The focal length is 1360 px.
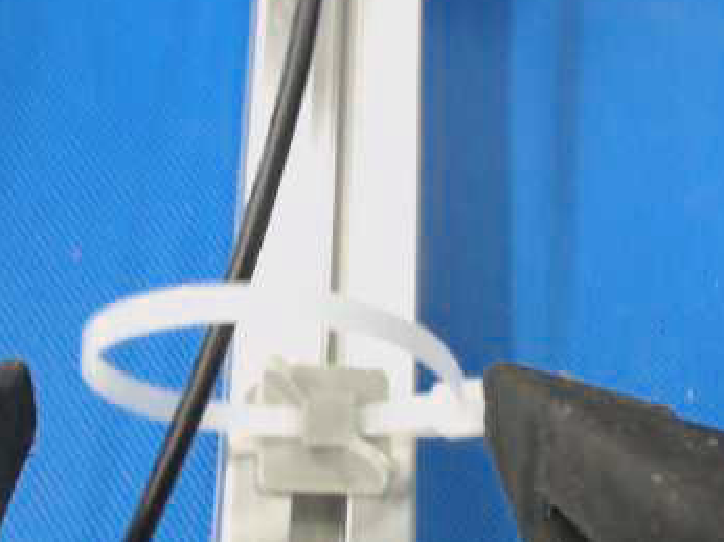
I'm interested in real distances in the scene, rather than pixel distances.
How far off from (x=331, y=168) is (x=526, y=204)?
0.045 metres

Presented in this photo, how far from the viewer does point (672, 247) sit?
0.861 feet

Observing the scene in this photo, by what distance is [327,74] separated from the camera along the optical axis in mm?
248

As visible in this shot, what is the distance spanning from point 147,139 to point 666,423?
0.156 m

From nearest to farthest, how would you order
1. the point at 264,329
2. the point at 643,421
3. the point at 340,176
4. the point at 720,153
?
the point at 643,421, the point at 264,329, the point at 340,176, the point at 720,153

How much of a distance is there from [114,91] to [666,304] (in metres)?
0.113

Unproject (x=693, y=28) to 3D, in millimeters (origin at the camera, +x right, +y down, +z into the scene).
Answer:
(68, -50, 288)

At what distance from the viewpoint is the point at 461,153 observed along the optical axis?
267mm

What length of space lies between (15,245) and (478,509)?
96mm

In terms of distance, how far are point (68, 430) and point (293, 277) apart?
0.047 meters

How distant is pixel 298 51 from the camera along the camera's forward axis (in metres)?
0.246

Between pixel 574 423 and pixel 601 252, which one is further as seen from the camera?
pixel 601 252

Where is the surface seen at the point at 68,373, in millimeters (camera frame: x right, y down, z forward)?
(-52, 18, 236)

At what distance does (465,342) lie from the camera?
0.248m

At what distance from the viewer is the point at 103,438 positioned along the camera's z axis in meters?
0.231

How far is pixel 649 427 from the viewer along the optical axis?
0.124 meters

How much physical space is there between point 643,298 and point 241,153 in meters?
0.080

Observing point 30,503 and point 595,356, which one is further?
point 595,356

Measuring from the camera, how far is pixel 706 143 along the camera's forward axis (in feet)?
0.902

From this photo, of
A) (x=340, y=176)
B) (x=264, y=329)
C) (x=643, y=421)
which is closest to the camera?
(x=643, y=421)

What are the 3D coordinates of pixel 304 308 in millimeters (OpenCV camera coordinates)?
(-7, 4, 155)

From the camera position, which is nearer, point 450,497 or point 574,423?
point 574,423

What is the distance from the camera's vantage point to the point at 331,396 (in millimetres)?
200
